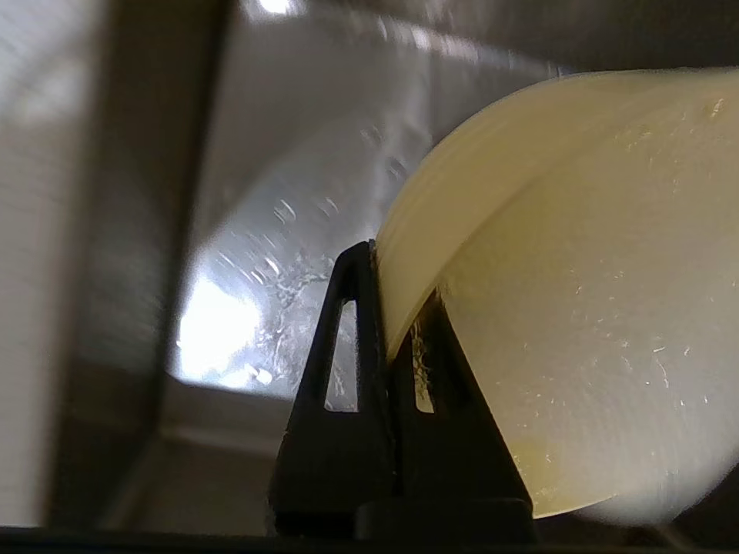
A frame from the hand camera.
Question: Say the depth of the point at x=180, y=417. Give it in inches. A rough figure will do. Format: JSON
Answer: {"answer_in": 17}

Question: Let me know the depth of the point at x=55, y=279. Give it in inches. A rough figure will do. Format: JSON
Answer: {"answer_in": 7}

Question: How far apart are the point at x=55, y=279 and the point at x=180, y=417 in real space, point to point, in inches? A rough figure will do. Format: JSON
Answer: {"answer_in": 11}

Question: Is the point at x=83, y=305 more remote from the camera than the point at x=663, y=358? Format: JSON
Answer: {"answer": true}

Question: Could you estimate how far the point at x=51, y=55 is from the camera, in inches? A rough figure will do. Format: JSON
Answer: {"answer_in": 7}

